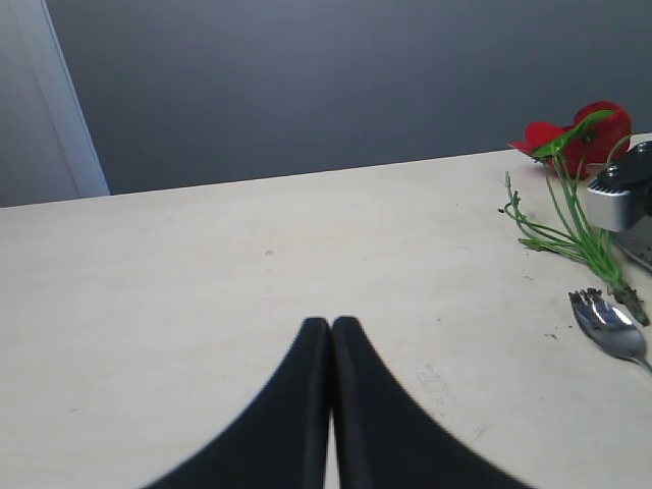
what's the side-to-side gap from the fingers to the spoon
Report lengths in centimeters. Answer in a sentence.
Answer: My estimate is 21.2 cm to the right.
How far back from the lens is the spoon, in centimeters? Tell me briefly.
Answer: Looks like 38.8 cm.
